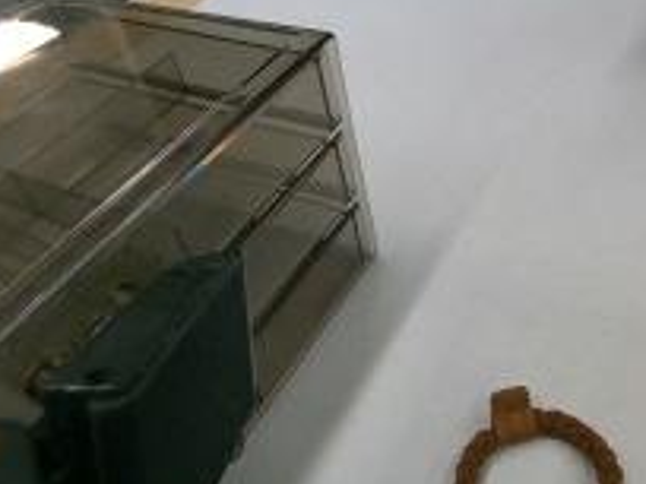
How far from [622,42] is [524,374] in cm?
23.7

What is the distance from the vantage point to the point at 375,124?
36.2 centimetres

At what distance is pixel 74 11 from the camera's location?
0.271m

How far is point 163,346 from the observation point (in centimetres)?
7.7

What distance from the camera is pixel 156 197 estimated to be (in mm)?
182

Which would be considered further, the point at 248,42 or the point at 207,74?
the point at 207,74

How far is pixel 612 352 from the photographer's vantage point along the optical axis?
23.5 cm

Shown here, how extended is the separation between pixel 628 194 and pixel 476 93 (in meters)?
0.110

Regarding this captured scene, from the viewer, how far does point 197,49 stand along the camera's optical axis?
0.797 ft

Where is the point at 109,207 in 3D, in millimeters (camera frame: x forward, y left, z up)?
(179, 51, 9)

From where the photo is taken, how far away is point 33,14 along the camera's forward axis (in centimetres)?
27.4

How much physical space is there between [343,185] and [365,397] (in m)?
0.077

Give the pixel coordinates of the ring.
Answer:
(543, 482)

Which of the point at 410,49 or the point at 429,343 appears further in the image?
the point at 410,49

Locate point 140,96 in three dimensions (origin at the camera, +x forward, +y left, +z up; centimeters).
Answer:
(28.1, 6.9, 5.7)

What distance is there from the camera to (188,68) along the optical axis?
25.3 centimetres

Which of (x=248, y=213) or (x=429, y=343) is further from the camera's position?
(x=429, y=343)

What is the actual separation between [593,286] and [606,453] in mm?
77

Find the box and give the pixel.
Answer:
[55, 194]
